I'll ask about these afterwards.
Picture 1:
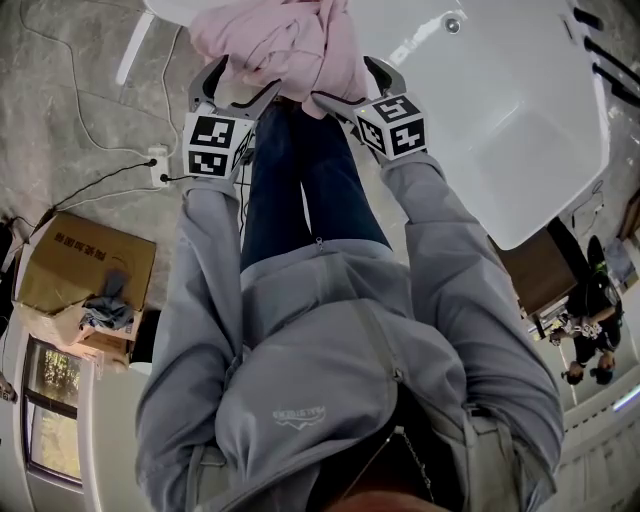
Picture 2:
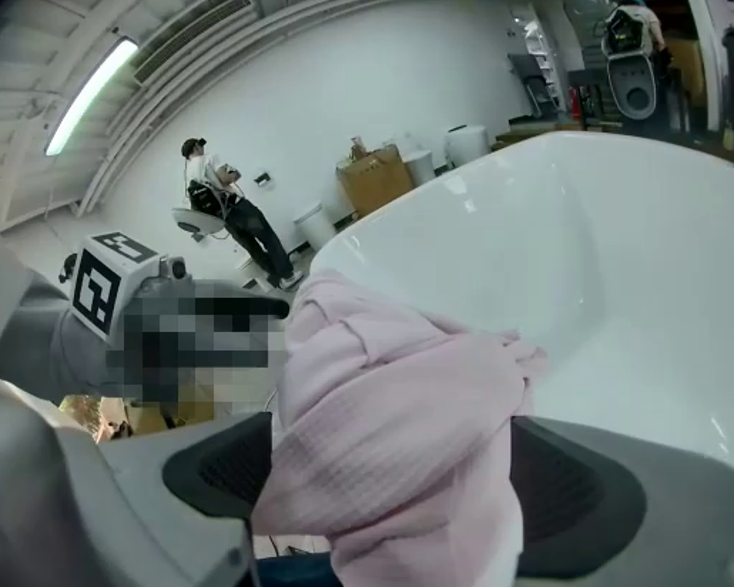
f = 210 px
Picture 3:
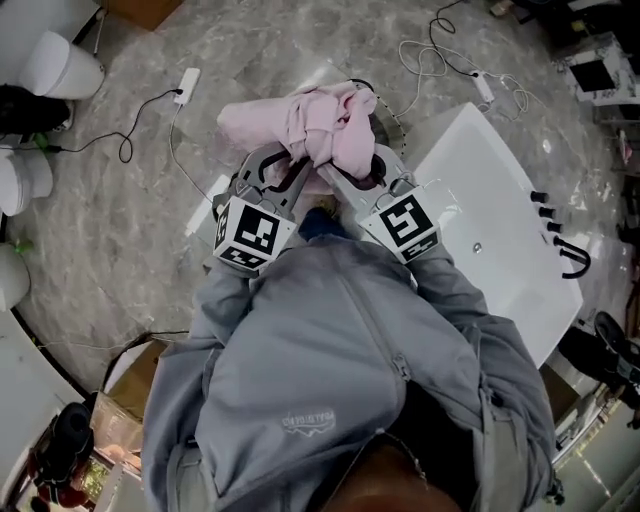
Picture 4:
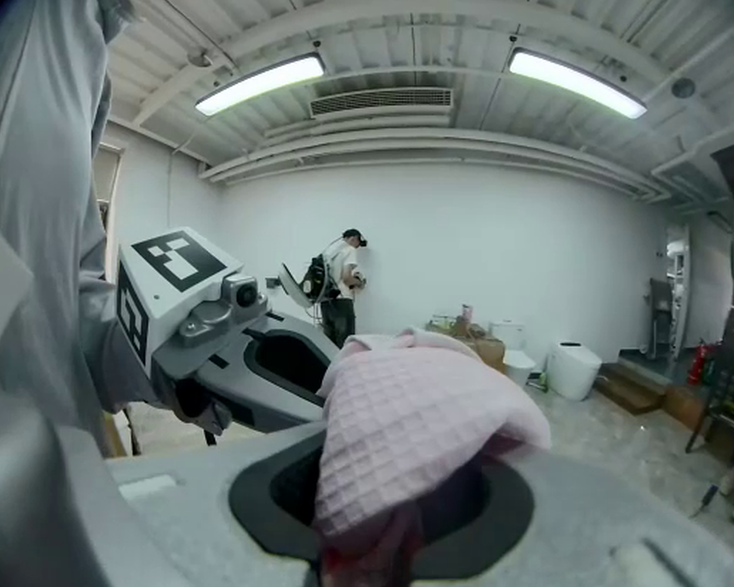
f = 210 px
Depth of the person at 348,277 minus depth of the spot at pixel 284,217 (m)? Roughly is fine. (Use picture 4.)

-0.8 m.

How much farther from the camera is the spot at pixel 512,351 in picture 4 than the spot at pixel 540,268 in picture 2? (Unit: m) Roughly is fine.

1.4 m.

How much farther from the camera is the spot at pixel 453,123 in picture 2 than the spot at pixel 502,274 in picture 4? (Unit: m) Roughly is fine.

0.3 m.

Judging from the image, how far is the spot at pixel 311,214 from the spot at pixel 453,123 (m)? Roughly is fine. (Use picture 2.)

2.3 m.

